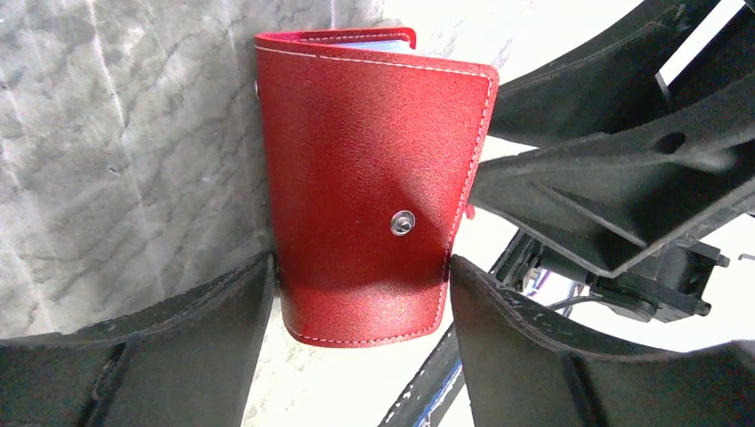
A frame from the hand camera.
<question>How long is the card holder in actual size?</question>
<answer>11.7 centimeters</answer>
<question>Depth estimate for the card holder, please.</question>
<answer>11.2 centimeters</answer>
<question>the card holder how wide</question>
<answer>6.8 centimeters</answer>
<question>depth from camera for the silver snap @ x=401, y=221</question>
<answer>12.9 centimeters</answer>
